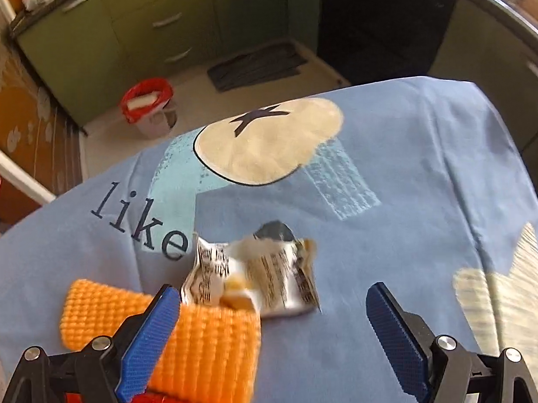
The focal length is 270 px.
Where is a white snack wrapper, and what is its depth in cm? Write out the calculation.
Location: (266, 276)
Edges: (190, 272), (314, 280)
Apparent size = sqrt((314 - 190)**2 + (280 - 272)**2) = 124 px
True size ~ 7.6 cm
Distance = focal length * true size / apparent size = 270 * 7.6 / 124 = 16.5 cm
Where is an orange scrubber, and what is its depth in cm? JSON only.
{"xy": [207, 362], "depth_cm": 13.2}
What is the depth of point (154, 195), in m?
0.18
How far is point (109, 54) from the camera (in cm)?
86.3
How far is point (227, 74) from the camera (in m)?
1.26
